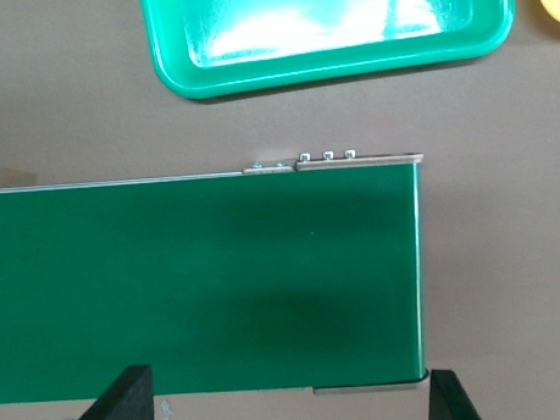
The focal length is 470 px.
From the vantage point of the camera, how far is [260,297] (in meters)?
0.32

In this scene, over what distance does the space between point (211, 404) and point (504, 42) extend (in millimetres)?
377

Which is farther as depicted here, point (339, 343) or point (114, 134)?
point (114, 134)

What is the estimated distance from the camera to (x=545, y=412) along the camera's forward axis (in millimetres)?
385

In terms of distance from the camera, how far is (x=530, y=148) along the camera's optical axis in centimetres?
34.4

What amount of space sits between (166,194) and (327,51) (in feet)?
0.51

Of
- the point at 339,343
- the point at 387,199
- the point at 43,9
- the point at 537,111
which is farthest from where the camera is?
the point at 43,9

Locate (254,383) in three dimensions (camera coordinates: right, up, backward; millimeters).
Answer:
(-17, -120, -327)

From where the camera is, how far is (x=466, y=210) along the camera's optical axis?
358mm

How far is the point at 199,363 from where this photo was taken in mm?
328

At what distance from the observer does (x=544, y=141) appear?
0.34 meters

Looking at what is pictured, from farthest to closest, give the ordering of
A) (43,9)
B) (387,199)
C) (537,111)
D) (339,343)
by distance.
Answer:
(43,9) > (537,111) > (339,343) > (387,199)

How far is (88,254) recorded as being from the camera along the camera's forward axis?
32.1 cm

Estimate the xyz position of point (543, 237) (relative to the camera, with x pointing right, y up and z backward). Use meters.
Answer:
(0.210, -0.022, -0.356)

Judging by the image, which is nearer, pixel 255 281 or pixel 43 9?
pixel 255 281

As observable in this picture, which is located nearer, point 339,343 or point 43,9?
point 339,343

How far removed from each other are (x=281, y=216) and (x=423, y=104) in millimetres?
142

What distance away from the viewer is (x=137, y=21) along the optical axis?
14.10 inches

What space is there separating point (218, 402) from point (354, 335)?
164 millimetres

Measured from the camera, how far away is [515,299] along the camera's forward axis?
1.208ft

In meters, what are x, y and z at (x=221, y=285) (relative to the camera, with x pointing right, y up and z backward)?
(-0.038, -0.049, -0.317)

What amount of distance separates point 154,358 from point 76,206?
0.372ft

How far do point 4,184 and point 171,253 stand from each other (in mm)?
174
